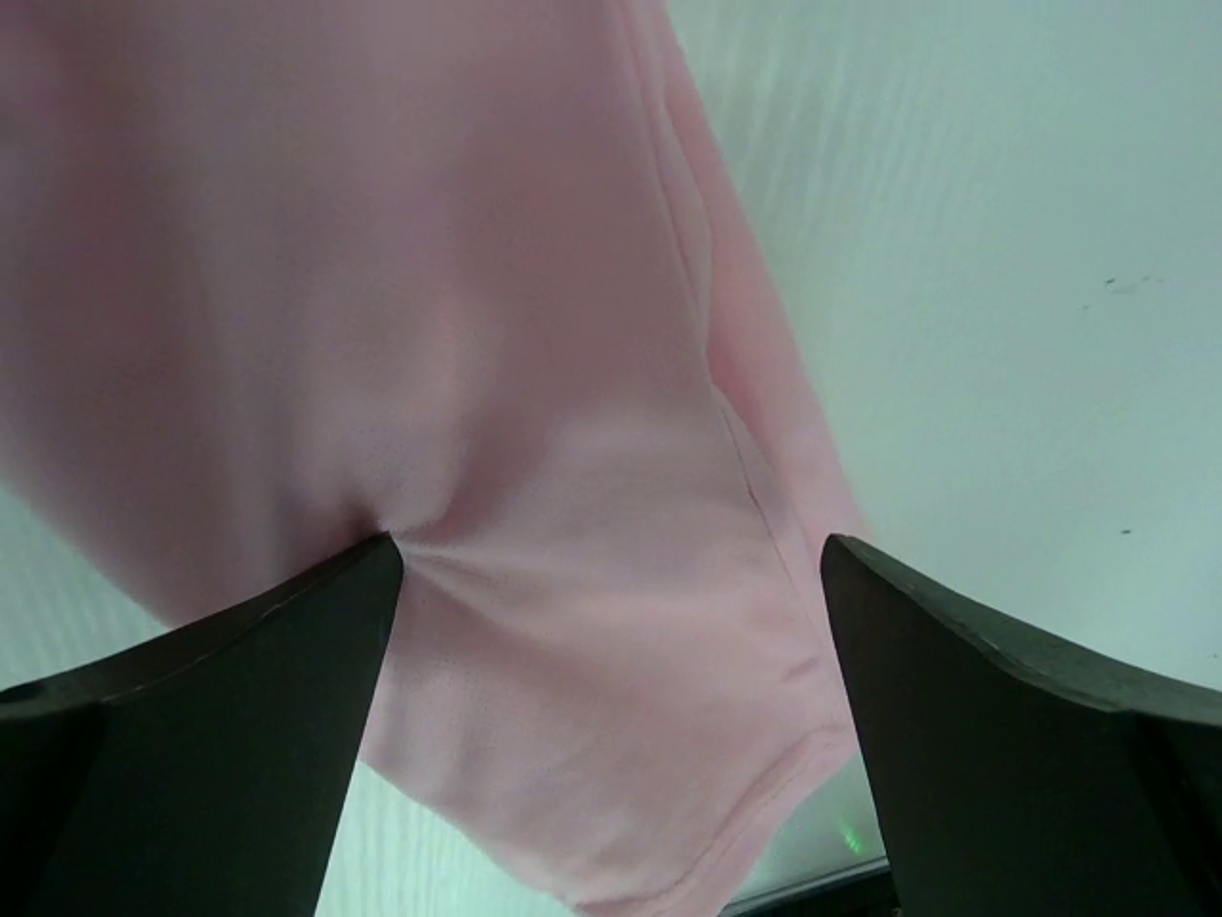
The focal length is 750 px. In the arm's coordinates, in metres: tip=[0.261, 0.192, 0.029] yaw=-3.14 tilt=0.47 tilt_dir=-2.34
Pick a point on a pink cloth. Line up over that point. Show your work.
Pink cloth: pixel (358, 268)
Spot straight below the gripper: (592, 531)
Offset right in the image ≈ -0.037 m
Offset up in the image ≈ 0.059 m
Image right, in the arm's axes = (cos(yaw), sin(yaw)) = (cos(-3.14), sin(-3.14)) = (-1.000, -0.002)
Image up, in the arm's axes = (-sin(yaw), cos(yaw)) = (0.002, -1.000)
Move = offset right × image right + offset up × image up = -0.037 × (-1.000, -0.002) + 0.059 × (0.002, -1.000) = (0.037, -0.059) m
Target = tip + move = (0.261, 0.192) + (0.037, -0.059) = (0.298, 0.133) m
Distance to move = √(0.037² + (-0.059)²) = 0.070 m
Lined up before the move (within 0.02 m)? 0.070 ≥ 0.02, so no
